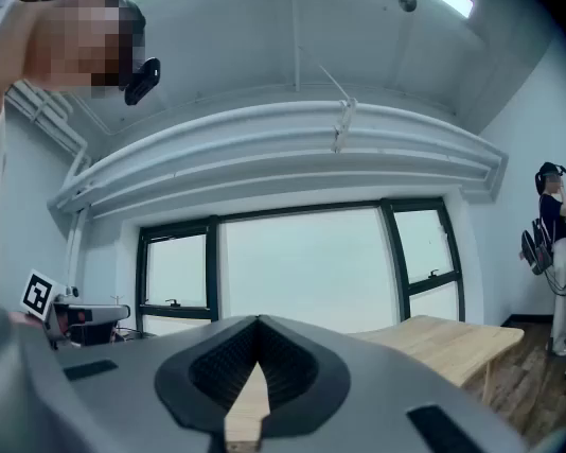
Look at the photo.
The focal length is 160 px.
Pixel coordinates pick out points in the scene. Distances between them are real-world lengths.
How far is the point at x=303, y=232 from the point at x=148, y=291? About 1.758 m, straight-line.
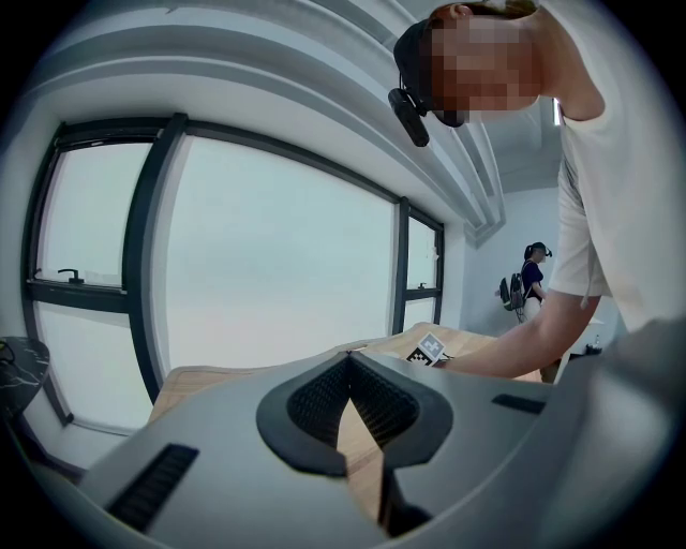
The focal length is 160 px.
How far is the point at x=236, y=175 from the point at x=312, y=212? About 0.490 m, straight-line.
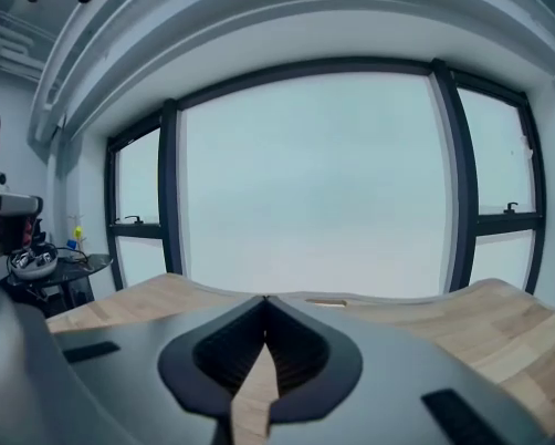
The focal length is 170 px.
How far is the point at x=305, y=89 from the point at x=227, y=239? About 0.980 m, straight-line.
